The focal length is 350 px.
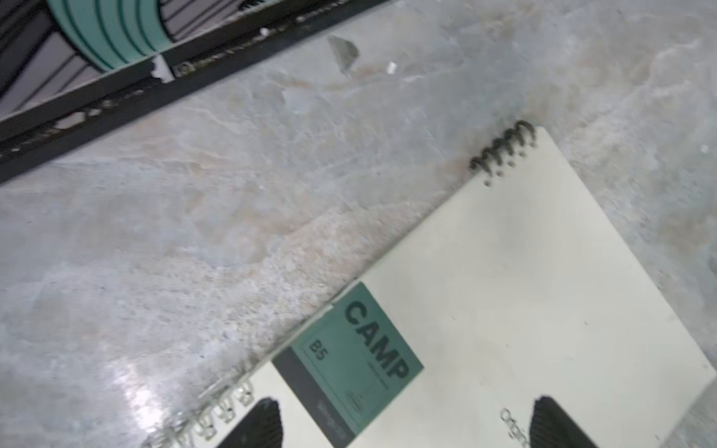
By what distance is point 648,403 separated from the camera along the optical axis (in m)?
0.198

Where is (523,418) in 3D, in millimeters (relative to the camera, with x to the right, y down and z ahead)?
(94, 103, 191)

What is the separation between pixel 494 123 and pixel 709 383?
0.699 ft

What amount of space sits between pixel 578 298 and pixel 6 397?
29.1 cm

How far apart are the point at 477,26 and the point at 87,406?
11.35 inches

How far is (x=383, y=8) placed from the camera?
218 millimetres

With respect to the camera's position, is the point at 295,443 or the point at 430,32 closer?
the point at 295,443

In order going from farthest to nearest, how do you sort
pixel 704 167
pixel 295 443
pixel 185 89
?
pixel 704 167
pixel 185 89
pixel 295 443

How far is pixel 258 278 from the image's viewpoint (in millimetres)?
192

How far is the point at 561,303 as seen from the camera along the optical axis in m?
0.201

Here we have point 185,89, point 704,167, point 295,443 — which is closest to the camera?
point 295,443

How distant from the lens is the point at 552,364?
0.644 feet

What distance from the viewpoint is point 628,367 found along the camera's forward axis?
0.200 metres

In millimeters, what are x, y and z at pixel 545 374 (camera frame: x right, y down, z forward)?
(109, 82, 195)

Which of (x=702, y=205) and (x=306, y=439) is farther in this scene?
(x=702, y=205)

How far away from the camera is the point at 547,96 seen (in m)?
0.221

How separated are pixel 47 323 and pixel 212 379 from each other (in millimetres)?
77

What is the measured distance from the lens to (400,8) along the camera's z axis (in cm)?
21.9

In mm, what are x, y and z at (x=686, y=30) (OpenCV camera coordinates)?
(258, -143, 239)

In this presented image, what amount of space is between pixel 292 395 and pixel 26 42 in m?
0.204

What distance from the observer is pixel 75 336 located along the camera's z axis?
0.184 meters

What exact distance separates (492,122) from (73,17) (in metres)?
0.227

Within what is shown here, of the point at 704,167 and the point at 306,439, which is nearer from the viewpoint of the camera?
the point at 306,439
